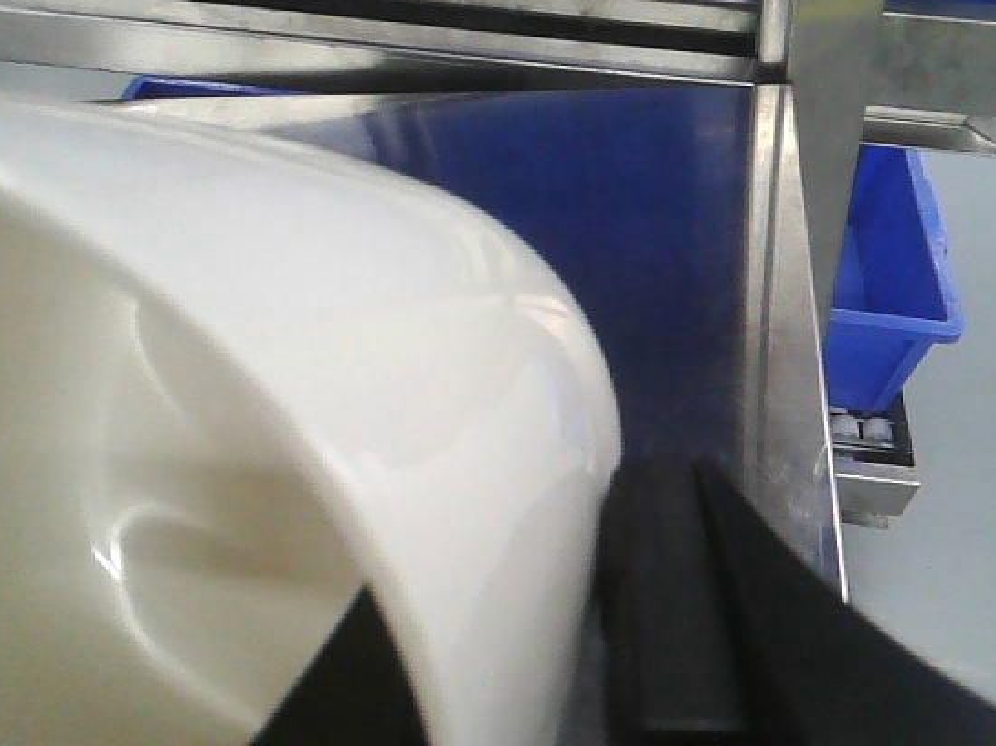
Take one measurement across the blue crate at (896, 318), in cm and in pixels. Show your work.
Physical size: about 29.9 cm
Endpoints: (880, 409), (924, 172)
Apparent size = sqrt((924 - 880)^2 + (409 - 172)^2) = 241 px
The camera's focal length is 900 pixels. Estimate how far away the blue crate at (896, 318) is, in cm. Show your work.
Distance from the camera = focal length * physical size / apparent size = 900 * 29.9 / 241 = 111.7 cm
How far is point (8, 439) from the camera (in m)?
0.16
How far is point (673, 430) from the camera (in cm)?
33.8
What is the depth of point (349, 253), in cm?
9.7
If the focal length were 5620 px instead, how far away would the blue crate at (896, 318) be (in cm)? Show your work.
Distance from the camera = focal length * physical size / apparent size = 5620 * 29.9 / 241 = 697.3 cm
